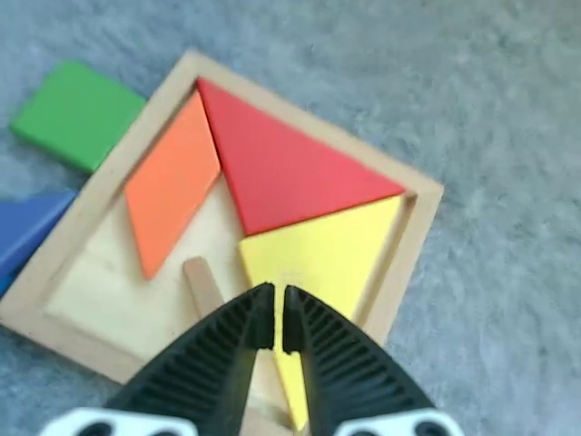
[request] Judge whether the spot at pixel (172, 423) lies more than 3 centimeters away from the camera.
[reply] yes
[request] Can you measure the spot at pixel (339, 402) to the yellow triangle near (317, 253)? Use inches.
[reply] They're about 3.1 inches apart.
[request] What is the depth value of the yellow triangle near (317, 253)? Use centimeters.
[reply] Looks like 15.4 centimeters.
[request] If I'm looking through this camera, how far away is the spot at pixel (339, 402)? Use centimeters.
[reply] The spot at pixel (339, 402) sits about 8.0 centimeters away.
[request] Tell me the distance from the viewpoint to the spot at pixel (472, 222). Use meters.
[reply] About 0.182 meters.
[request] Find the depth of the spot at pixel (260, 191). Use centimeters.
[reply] It's 15.5 centimeters away.
